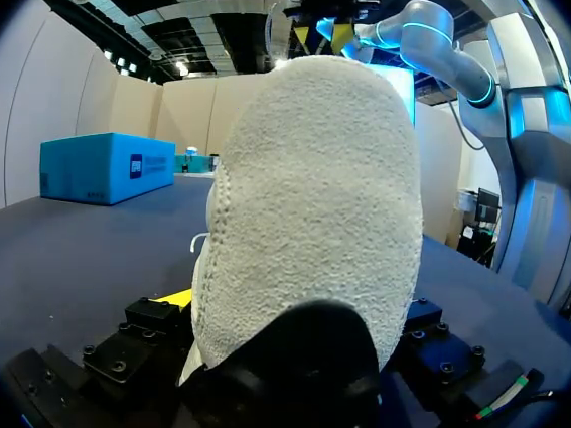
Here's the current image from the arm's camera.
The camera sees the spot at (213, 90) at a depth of 213.6 cm.
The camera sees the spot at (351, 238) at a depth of 5.1 cm.
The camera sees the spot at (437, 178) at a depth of 214.8 cm.
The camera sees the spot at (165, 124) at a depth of 223.5 cm.
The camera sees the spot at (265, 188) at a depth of 5.3 cm.
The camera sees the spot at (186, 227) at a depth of 27.8 cm.
